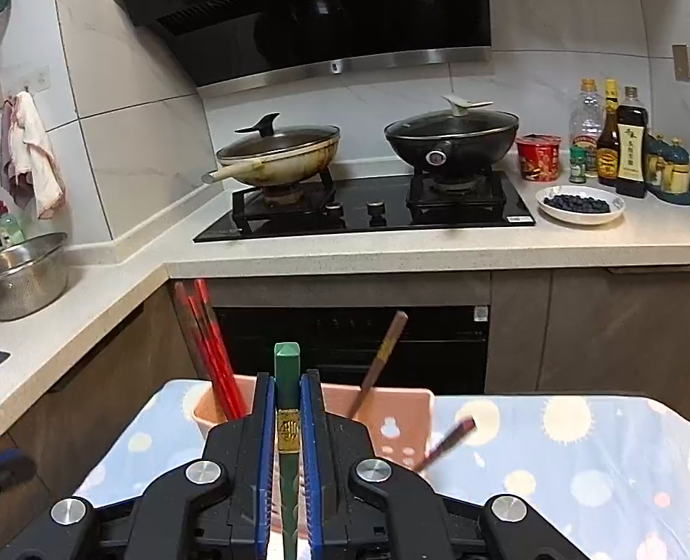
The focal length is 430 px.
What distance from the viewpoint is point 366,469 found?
0.254 ft

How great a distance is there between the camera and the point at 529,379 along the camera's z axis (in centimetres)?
86.6

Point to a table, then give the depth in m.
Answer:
[603,482], 0.358 m

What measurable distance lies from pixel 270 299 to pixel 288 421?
0.795 m

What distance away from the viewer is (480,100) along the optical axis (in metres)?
1.156

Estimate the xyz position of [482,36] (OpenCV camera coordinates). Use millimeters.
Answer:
(384, -638, 989)

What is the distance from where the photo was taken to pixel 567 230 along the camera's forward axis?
0.776 metres

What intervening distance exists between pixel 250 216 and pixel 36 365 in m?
0.630

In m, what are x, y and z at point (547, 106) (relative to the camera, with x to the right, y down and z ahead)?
(0.611, -0.503, 1.117)

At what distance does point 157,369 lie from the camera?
34.84 inches

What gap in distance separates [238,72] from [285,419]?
1280 millimetres

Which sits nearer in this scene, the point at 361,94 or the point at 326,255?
the point at 326,255

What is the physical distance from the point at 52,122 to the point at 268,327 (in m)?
0.706

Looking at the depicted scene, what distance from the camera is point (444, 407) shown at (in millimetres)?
473

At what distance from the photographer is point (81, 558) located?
0.161 feet

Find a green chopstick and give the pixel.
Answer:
(287, 518)

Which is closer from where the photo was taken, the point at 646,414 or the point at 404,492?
the point at 404,492

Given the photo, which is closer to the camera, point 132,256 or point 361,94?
point 132,256

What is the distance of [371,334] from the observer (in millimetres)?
894
